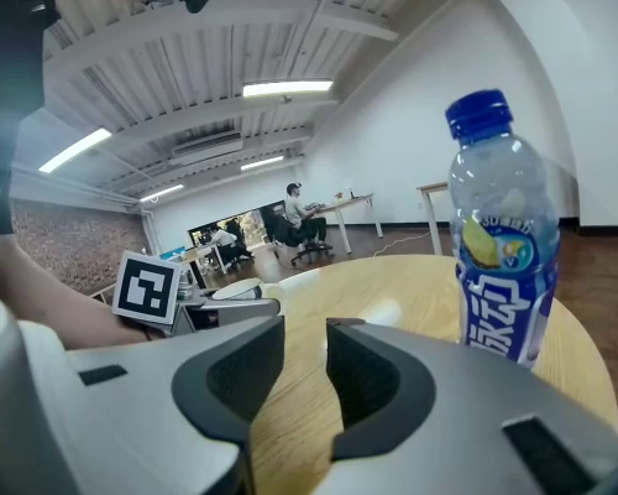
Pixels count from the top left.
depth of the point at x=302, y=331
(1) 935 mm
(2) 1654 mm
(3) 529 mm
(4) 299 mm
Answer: (4)
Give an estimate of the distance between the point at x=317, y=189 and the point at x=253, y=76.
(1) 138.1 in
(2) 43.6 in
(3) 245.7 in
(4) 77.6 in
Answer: (1)
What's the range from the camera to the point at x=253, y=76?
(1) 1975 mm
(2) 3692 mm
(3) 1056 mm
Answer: (1)
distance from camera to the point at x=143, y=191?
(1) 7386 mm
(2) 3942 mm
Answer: (2)
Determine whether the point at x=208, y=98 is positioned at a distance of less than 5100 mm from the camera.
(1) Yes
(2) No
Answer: (1)
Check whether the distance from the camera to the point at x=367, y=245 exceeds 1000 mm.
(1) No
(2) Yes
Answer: (2)
